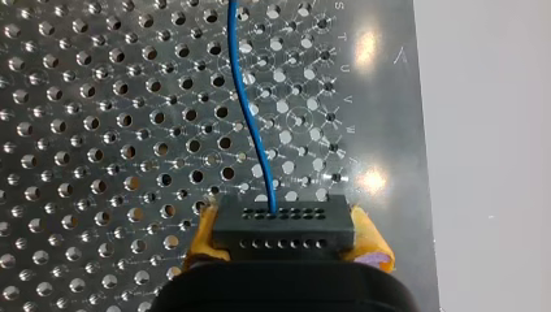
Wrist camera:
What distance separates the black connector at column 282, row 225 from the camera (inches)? 4.4 in
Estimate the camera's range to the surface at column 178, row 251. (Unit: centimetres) 25.0 cm
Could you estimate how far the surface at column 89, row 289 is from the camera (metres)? 0.247 m
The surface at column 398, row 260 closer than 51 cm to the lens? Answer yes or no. yes
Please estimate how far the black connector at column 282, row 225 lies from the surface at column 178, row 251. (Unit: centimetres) 15.6 cm
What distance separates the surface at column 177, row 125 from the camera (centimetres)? 24.8 cm
